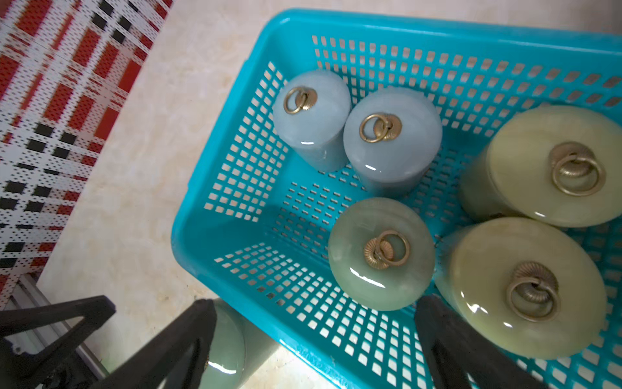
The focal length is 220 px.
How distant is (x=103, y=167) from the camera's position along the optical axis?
44.7cm

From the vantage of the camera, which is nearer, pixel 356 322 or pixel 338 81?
pixel 356 322

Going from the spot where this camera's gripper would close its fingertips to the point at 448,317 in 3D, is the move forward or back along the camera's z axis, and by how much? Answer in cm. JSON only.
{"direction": "back", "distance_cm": 2.0}

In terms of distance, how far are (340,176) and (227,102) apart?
15.7 cm

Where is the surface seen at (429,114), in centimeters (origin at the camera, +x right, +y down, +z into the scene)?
(9.8, -6.0, 18.1)

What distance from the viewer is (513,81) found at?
0.18 meters

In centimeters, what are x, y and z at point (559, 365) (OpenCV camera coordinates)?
(18.1, 11.9, 15.9)

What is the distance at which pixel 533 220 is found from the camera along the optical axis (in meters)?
0.14

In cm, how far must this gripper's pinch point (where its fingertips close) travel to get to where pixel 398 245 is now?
9.3

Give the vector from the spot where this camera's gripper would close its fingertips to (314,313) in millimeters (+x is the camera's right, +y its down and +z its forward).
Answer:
(2, 46, 90)

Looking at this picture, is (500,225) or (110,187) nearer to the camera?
(500,225)

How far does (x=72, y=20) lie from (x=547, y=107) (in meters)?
0.71

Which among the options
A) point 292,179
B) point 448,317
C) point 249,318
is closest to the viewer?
point 448,317

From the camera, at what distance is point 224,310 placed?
20.6cm

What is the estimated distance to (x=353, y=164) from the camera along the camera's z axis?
19.9cm

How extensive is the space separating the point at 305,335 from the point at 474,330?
122 mm

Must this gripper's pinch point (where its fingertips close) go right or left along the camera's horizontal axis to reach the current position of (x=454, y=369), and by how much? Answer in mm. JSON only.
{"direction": "right", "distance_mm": 50}

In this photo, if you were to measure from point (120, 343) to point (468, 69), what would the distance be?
55.7 cm

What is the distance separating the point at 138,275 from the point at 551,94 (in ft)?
1.79

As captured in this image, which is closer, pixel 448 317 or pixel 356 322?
pixel 448 317

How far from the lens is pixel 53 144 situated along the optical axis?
1.418 ft

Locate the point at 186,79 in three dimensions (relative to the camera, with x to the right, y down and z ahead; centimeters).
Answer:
(-24.9, -20.7, 43.2)

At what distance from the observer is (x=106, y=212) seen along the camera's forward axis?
413mm

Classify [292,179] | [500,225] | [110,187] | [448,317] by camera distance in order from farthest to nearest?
1. [110,187]
2. [292,179]
3. [500,225]
4. [448,317]

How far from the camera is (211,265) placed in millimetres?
200

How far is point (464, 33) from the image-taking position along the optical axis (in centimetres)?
16.8

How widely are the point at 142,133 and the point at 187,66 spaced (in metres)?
0.15
